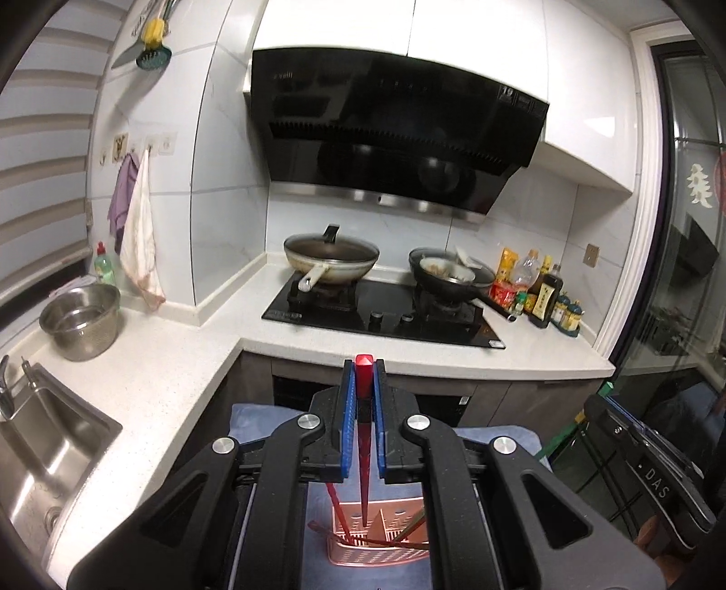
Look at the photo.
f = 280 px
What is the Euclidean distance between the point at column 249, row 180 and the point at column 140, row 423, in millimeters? 830 mm.
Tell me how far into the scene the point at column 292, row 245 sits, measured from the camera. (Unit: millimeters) 880 mm.
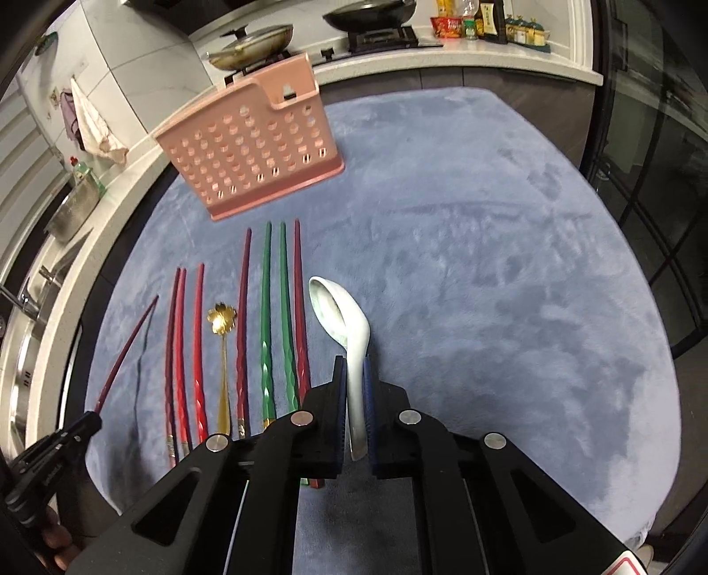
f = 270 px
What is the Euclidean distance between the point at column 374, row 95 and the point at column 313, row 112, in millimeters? 501 mm.
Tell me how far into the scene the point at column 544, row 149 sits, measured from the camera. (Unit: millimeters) 256 mm.
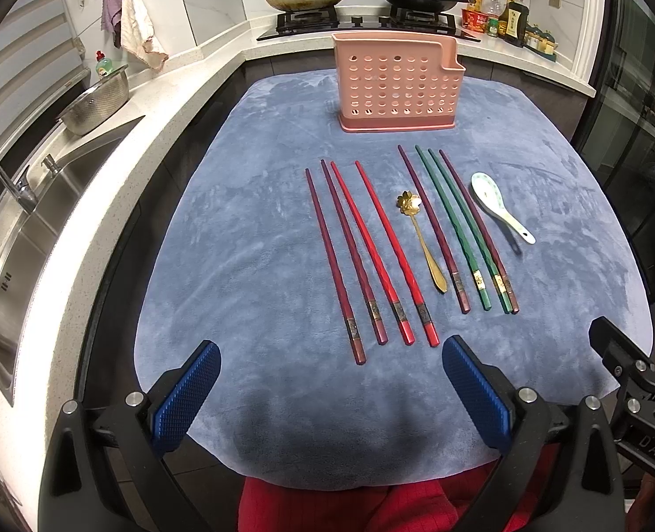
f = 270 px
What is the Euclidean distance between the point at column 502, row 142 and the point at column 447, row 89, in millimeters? 131 mm.
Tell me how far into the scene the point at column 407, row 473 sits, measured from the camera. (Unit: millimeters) 162 mm.
